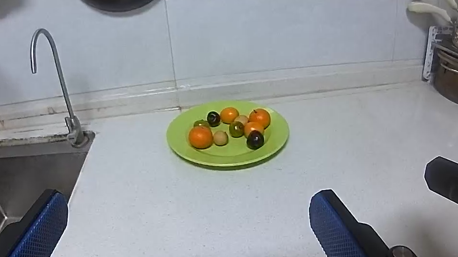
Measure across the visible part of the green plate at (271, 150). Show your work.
Actual size: about 21.8 cm
Edge pixels: (166, 134), (289, 134)
Size in the image = 289 - 166 = 123 px
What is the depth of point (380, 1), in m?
0.583
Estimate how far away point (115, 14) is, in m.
0.581
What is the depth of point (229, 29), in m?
0.608
